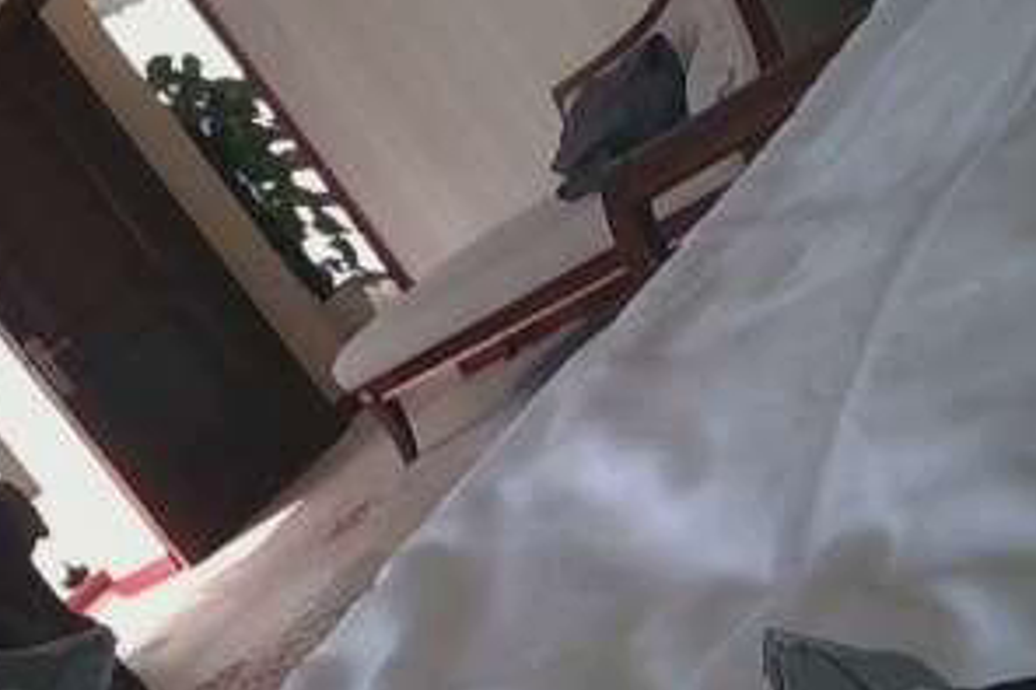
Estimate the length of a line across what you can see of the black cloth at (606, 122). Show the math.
Real size ~ 40.1 cm
Opposite edges: (555, 165), (682, 60)
Size in pixels = sqrt((682 - 555)**2 + (165 - 60)**2) = 165 px
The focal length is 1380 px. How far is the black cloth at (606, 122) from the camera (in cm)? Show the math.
Distance = focal length * real size / size in pixels = 1380 * 40.1 / 165 = 335.4 cm
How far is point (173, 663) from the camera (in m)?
3.75
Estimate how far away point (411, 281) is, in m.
4.64
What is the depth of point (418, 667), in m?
0.47
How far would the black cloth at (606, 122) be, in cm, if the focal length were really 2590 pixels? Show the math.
Distance = focal length * real size / size in pixels = 2590 * 40.1 / 165 = 629.4 cm
